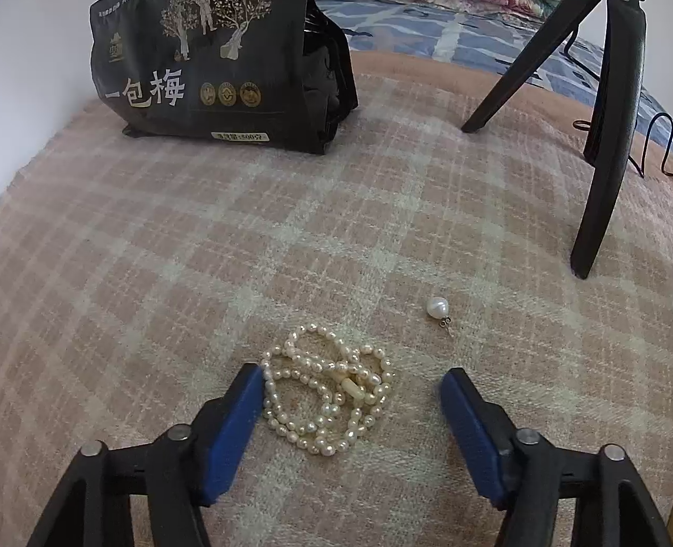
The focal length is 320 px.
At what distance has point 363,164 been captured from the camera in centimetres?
18.5

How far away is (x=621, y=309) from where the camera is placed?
4.75 inches

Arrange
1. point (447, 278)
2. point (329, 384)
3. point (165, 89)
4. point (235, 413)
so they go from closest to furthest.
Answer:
point (235, 413), point (329, 384), point (447, 278), point (165, 89)

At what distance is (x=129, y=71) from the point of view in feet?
0.601

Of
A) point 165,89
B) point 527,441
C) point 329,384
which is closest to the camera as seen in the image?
point 527,441

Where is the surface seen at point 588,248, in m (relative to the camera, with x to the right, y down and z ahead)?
(0.134, -0.015, 0.135)

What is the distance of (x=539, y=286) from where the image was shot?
132 mm

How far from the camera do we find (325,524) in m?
0.085

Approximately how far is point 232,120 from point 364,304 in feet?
0.485

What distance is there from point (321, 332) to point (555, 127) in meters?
0.269

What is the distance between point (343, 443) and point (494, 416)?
0.050 meters

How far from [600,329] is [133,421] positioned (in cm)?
21.6

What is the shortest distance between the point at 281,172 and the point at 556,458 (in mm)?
188

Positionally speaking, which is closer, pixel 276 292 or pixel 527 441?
pixel 527 441

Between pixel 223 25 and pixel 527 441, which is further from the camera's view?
pixel 223 25

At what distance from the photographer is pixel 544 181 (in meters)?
0.175

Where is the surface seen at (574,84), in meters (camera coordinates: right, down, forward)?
(0.367, -0.303, 0.339)

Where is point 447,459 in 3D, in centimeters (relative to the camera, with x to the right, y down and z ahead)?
(3.9, 6.5, 9.5)

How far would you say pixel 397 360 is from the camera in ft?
0.388

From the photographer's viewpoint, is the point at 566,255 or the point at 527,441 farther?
the point at 566,255

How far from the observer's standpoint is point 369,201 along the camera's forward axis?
166 mm

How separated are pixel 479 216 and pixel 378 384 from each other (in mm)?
104

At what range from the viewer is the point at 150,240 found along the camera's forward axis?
0.530 feet
